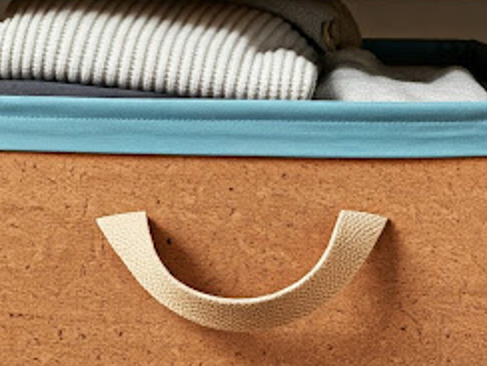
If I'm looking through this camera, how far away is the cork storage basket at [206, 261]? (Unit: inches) 55.6 inches
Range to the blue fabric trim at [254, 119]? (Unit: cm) 139.4 centimetres
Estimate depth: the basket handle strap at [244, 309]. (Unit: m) 1.372 metres
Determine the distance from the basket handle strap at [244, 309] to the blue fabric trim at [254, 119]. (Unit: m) 0.117 metres
